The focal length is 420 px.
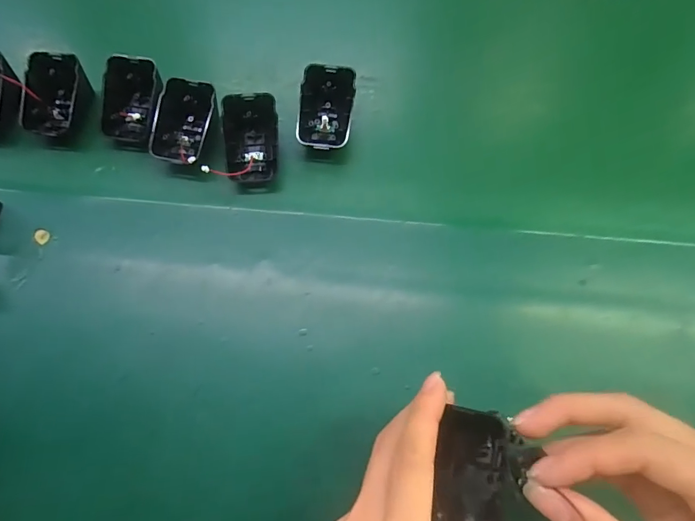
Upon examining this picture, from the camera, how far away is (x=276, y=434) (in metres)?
0.290

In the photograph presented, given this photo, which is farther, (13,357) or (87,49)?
(87,49)

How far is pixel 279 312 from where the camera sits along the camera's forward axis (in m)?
0.308

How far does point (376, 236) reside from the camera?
0.335 m

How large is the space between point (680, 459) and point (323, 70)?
33.5 centimetres

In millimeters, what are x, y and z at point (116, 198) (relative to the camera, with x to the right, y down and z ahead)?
(-192, -51, 341)

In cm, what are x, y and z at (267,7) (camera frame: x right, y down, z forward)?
(-19.8, -62.4, 103.0)

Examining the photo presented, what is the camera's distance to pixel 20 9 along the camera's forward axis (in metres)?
1.090

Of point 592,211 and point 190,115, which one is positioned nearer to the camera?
point 190,115

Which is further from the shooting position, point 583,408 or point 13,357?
point 13,357

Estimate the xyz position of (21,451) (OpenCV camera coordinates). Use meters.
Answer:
(-0.218, 0.128, 0.273)

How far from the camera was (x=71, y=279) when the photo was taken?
0.314 meters

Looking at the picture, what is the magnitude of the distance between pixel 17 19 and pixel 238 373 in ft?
4.472

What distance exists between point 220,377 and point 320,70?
25.7 centimetres

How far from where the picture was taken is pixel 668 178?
59.5cm

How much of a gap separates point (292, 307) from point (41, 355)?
18.4cm

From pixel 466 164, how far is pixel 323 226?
59.1cm

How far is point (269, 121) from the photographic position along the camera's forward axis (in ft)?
1.112

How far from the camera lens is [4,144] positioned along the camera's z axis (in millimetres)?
358

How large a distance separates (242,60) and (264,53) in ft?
0.229

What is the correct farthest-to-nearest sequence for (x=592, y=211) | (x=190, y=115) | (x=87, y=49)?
1. (x=87, y=49)
2. (x=592, y=211)
3. (x=190, y=115)

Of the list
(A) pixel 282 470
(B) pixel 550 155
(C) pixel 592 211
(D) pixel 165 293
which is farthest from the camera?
(B) pixel 550 155

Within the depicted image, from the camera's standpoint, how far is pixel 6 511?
0.265 m
